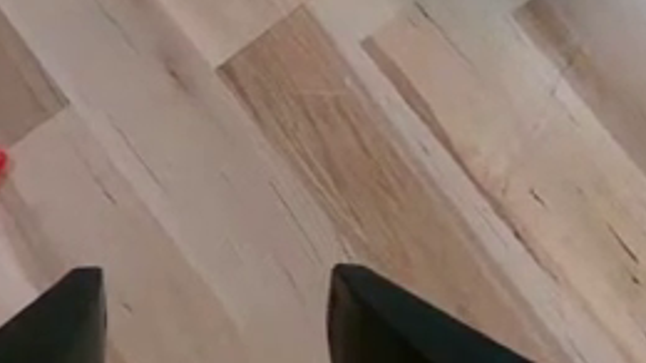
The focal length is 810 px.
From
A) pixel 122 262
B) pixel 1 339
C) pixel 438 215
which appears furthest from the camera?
pixel 438 215

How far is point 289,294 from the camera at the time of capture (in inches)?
10.38

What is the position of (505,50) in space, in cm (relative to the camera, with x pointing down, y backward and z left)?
(-4.4, -28.9, -5.9)

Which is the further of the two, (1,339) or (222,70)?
(222,70)

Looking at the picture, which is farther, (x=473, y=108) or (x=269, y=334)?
(x=473, y=108)

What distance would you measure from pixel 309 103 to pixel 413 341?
0.194m

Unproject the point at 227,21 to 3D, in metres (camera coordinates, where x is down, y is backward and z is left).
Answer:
(-0.054, -0.271, 0.033)

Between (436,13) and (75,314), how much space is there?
222 mm

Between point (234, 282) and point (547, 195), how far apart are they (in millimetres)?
106

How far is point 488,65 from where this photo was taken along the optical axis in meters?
0.287

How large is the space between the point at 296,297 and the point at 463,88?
0.089m

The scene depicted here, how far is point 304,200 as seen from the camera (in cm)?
26.9

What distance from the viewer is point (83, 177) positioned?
0.254m

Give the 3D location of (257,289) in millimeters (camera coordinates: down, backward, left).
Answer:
(35, -262, 22)

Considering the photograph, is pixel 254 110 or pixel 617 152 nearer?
pixel 254 110

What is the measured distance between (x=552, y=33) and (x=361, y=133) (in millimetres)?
74

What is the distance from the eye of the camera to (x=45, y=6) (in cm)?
25.9

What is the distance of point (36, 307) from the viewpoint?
0.087 meters

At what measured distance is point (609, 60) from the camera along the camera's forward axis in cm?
29.6

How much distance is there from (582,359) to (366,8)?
0.132m

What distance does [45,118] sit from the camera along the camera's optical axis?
0.254 meters

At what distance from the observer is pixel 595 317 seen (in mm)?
283

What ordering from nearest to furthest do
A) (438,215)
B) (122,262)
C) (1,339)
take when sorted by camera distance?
(1,339), (122,262), (438,215)
